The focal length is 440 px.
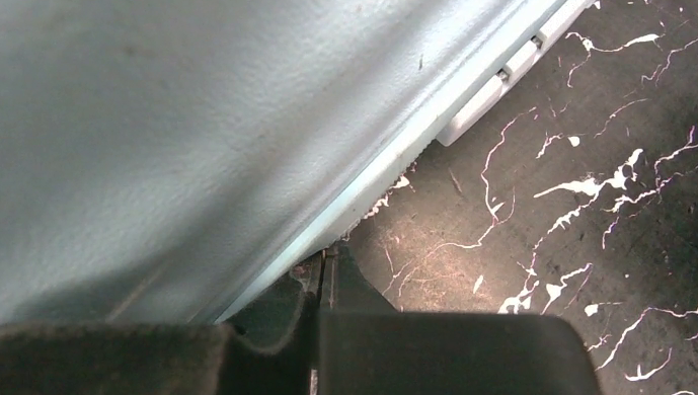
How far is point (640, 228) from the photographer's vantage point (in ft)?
0.76

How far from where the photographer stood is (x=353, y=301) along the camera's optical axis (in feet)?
0.30

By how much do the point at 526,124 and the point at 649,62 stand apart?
0.259ft

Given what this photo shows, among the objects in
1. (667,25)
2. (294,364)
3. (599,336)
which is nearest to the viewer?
(294,364)

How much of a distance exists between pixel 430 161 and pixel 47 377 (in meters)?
0.23

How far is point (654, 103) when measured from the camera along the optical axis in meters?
0.24

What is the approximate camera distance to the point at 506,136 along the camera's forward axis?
243mm

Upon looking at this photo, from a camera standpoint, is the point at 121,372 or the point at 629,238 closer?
the point at 121,372

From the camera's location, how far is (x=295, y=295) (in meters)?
0.10

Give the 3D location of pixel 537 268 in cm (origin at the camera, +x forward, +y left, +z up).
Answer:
(23.2, -10.0, -3.8)

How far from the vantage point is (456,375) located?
0.03 metres

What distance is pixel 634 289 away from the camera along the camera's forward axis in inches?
8.93

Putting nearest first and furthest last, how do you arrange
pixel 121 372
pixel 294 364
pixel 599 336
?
pixel 121 372, pixel 294 364, pixel 599 336

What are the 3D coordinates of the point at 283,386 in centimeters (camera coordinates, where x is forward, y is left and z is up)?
(5.7, 0.9, -2.4)

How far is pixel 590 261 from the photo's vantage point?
0.23m

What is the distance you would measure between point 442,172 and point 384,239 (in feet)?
0.16

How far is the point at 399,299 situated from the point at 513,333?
206 mm

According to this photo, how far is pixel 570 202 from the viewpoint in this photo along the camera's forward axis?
9.28 inches

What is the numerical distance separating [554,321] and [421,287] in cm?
20.5

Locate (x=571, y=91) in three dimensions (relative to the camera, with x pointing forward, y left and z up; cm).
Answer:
(24.5, -12.5, 5.9)

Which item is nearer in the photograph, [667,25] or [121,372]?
[121,372]

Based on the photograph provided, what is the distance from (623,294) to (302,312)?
0.21 m

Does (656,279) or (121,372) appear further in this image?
(656,279)
